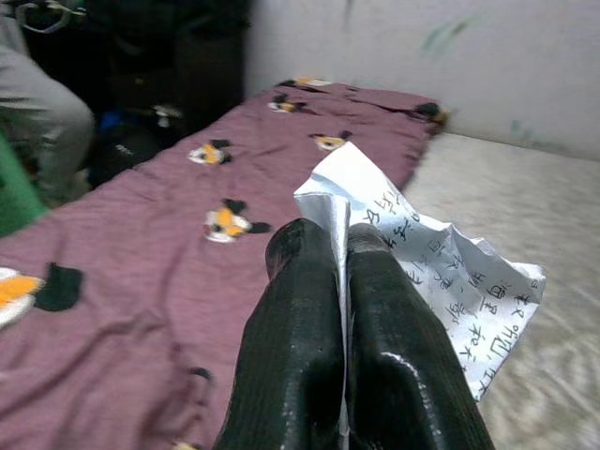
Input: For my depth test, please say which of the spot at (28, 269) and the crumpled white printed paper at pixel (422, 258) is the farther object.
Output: The spot at (28, 269).
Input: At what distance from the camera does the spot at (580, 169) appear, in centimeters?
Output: 106 cm.
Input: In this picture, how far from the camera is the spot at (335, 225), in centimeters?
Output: 8 cm.
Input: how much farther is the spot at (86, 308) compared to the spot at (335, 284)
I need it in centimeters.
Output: 48 cm.
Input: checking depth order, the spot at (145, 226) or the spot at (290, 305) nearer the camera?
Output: The spot at (290, 305).
